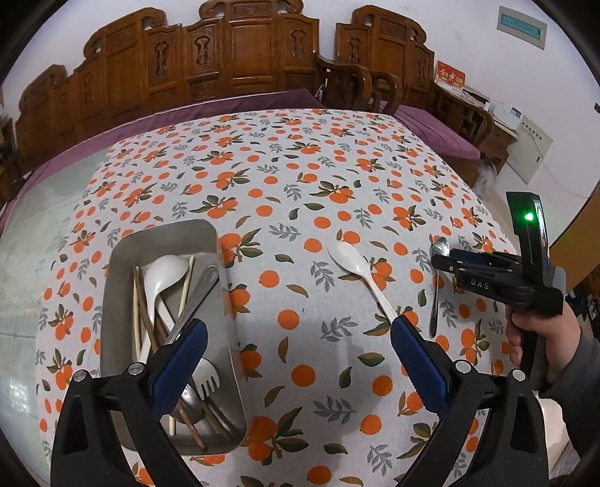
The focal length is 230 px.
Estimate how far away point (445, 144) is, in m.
0.778
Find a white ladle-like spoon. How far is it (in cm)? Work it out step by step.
Position in the image: (342, 252)
Edges: (335, 243), (392, 307)
Size in pixels = √((392 - 335)² + (307 - 243)²) = 86 px
Real size ≈ 9.5 cm
Depth = focal length × real size / size in pixels = 230 × 9.5 / 86 = 25.4 cm
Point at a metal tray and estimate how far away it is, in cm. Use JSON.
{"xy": [188, 237], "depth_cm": 22.7}
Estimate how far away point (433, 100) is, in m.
1.062
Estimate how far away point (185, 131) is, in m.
0.447
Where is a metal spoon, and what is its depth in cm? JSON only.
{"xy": [440, 247], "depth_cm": 26.5}
